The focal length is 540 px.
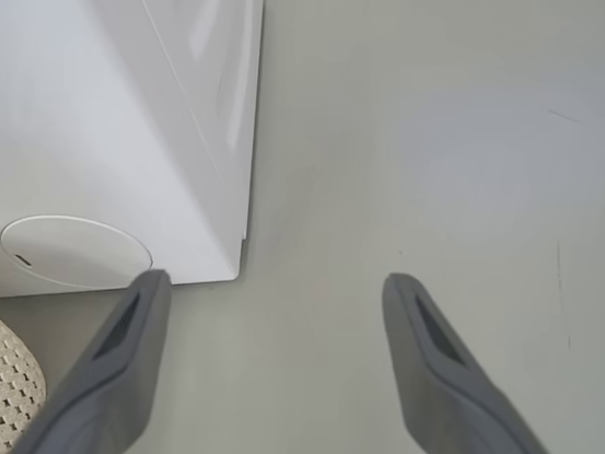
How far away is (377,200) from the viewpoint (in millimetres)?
455

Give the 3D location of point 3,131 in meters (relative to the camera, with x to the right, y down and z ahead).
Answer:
(-0.158, -0.050, 0.270)

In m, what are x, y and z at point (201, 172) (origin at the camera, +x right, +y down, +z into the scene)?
(-0.065, -0.035, 0.341)

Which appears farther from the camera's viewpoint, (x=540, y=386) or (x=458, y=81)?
(x=458, y=81)

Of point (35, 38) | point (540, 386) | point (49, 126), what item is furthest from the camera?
point (540, 386)

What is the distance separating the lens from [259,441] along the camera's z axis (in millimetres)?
371

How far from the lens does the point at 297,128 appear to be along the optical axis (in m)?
0.514

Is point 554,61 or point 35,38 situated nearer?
point 35,38

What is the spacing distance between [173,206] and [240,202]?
105 millimetres

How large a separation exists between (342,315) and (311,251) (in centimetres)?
6.1

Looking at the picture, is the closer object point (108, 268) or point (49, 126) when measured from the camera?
point (49, 126)

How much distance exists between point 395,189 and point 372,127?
74 mm

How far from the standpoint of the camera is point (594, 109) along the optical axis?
466 mm

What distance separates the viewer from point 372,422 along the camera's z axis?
0.364 meters

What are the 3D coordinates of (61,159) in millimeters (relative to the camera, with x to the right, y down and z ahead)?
(-135, -38, 290)

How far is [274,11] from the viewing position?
61.7 cm

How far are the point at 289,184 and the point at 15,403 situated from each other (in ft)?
0.896

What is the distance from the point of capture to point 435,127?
1.599 ft

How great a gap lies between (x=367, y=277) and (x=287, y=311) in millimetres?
66

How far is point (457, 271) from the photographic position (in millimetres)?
409

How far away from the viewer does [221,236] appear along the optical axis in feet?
1.241

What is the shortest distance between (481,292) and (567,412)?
0.091m

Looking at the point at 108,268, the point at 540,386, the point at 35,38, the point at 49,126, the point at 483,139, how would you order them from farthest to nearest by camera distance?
the point at 483,139
the point at 108,268
the point at 540,386
the point at 49,126
the point at 35,38
